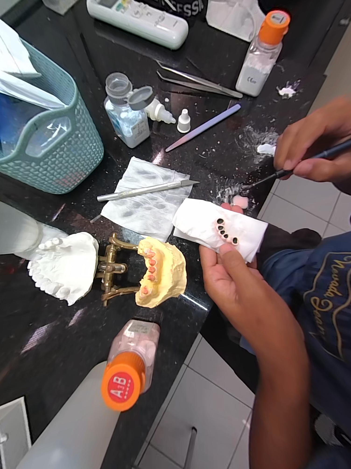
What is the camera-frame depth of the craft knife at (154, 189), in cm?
21.0
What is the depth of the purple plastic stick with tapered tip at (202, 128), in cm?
23.2
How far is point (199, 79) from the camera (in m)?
0.236
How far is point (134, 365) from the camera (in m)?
0.127
